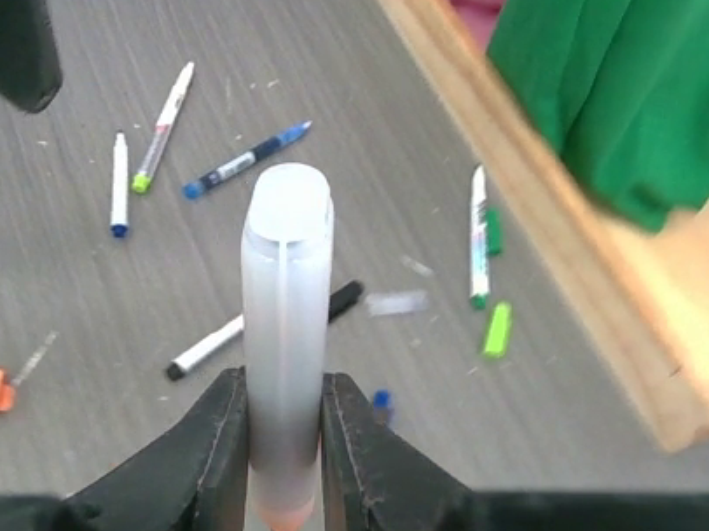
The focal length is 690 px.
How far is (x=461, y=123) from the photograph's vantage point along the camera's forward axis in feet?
1.899

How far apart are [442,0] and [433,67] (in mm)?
52

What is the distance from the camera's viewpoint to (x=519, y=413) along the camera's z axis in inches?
17.88

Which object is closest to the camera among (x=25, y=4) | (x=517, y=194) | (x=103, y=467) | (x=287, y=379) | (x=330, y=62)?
(x=287, y=379)

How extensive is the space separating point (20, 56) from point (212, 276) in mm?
276

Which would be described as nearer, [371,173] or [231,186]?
[231,186]

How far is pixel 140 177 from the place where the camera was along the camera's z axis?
17.55 inches

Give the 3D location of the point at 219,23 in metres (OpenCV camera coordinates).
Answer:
(-0.111, -0.196, 0.560)

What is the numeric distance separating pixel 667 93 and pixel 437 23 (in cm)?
18.7

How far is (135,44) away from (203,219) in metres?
0.166

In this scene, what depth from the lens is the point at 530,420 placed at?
45.3cm

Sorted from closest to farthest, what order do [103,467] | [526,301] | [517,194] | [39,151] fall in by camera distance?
[103,467] → [39,151] → [526,301] → [517,194]

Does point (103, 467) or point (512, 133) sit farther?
point (512, 133)

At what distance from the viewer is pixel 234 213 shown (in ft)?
1.525

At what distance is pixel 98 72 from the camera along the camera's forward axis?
492mm

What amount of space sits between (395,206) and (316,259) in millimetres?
414

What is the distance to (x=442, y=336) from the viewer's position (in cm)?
46.6

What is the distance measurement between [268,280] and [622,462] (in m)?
0.423

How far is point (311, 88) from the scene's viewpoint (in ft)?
1.816

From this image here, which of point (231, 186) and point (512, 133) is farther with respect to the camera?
point (512, 133)

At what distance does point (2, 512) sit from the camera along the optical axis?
3.2 cm

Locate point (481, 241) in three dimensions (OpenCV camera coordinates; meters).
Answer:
(0.091, -0.017, 0.511)

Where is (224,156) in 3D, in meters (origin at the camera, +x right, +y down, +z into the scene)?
(-0.093, -0.078, 0.488)
